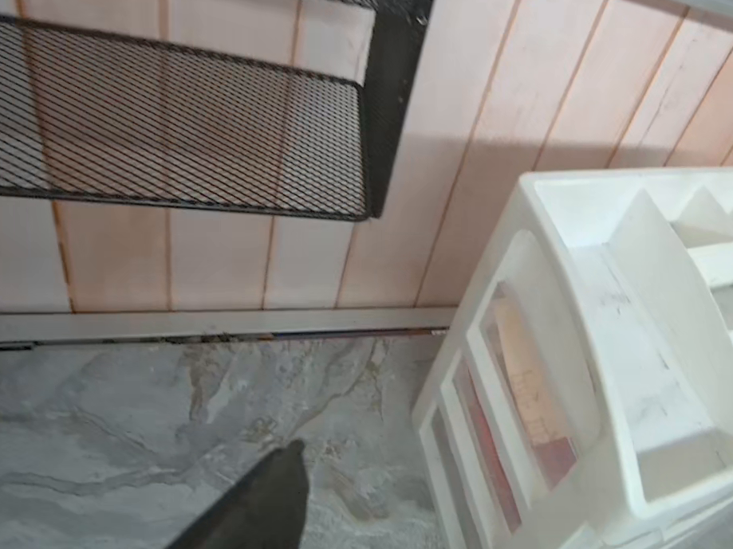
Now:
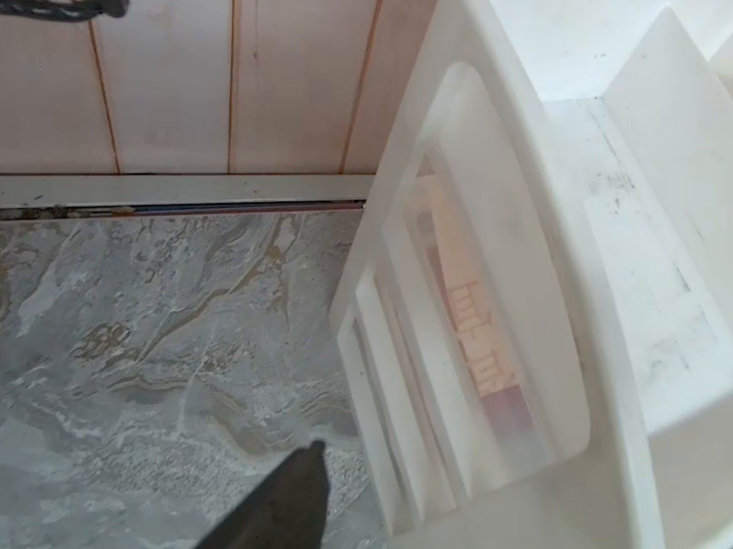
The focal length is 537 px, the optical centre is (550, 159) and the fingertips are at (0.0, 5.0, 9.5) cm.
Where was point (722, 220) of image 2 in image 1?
[690, 319]
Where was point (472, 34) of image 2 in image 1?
[529, 214]
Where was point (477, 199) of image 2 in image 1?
[532, 309]
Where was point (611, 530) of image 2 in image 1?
[613, 483]
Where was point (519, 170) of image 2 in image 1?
[557, 285]
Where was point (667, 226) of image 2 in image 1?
[652, 326]
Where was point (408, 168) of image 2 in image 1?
[486, 294]
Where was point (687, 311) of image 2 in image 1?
[666, 381]
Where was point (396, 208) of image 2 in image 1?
[475, 321]
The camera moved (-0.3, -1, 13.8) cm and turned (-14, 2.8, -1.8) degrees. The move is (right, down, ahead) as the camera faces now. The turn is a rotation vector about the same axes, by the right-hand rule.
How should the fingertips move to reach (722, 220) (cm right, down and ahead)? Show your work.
Same point in image 1: (690, 319)
Lens distortion: small
Corrected for the turn = (690, 319) rotated by (14, -2.8, 1.8) degrees = (654, 186)
Disparity in x = 654 − 722 = -68 px
Pixels from centre = 654 − 550 = 104 px
Depth = (focal length × move right − pixels from centre × move ahead) / disparity = (537 × (-0.3) − 104 × 13.8) / (-68) = (-161.1 − 1435.2) / (-68) = -1596.3 / (-68) = 23.5 cm
Right of the camera ≈ 7.5 cm
Down from the camera ≈ 2.5 cm
From the fingertips = (right, down, depth) − fingertips = (7.5, 2.5, 23.5) − (0.0, 5.0, 9.5) = (7.5, -2.5, 14.0) cm
Would closing now pinch that exact spot? no
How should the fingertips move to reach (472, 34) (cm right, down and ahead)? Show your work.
Same point in image 1: (529, 214)
Lens distortion: small, but non-square pixels can throw off triangulation
Depth ≈ 16.2 cm
Right of the camera ≈ -2.3 cm
Down from the camera ≈ -3.5 cm
From the fingertips = (right, down, depth) − fingertips = (-2.3, -3.5, 16.2) − (0.0, 5.0, 9.5) = (-2.3, -8.5, 6.7) cm
Would closing now pinch that exact spot? no
